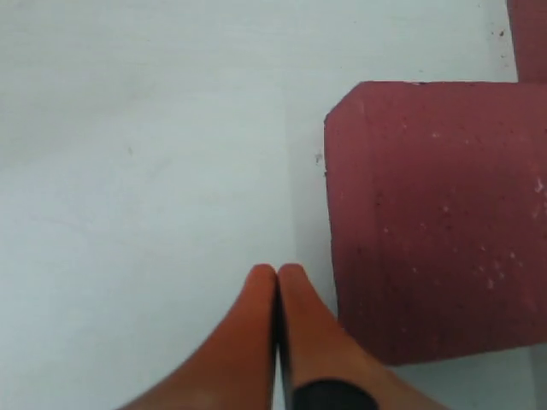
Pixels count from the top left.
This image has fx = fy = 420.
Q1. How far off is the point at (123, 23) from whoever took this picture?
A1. 208 mm

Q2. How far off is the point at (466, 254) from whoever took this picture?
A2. 177 mm

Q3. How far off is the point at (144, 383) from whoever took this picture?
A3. 186 mm

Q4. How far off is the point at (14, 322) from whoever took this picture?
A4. 177 mm

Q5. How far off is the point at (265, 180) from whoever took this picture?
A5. 212 mm

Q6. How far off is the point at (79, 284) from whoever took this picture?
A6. 185 mm

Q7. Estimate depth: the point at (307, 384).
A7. 64 mm

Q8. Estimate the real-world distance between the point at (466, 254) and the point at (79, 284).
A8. 166 mm

